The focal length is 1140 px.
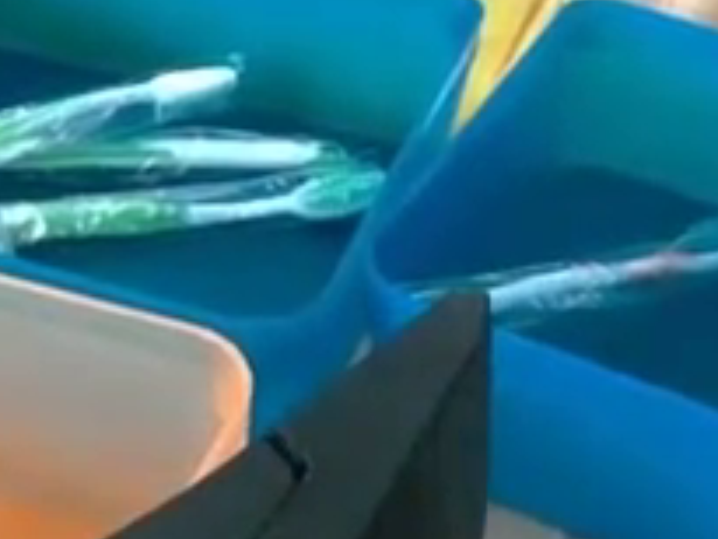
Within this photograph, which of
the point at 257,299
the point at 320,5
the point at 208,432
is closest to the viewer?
the point at 208,432

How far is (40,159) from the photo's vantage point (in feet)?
1.284

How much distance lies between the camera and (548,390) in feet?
0.883

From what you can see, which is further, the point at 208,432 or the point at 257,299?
the point at 257,299

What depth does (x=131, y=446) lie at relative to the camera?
276 millimetres

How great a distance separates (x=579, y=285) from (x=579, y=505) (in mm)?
69

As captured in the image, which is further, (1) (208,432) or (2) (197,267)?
(2) (197,267)

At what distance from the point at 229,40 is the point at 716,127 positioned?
180 millimetres

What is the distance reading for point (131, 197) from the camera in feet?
1.257

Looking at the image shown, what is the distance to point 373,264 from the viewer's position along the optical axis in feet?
0.946

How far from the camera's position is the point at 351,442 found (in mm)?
77

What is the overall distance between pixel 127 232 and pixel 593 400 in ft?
0.585

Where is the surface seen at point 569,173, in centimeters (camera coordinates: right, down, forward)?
(7.9, -3.6, 41.6)

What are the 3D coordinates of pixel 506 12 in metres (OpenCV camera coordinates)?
(0.058, -0.101, 0.436)

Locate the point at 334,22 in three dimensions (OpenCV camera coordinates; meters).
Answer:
(-0.008, -0.089, 0.408)

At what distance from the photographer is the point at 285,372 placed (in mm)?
273

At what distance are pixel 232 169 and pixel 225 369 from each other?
0.157m

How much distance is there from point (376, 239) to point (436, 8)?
13.2cm

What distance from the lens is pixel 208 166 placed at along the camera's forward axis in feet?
1.317

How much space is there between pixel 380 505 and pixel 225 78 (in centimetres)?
36.4

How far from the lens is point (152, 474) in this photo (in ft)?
0.912

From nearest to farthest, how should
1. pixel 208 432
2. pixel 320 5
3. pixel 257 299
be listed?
pixel 208 432
pixel 257 299
pixel 320 5
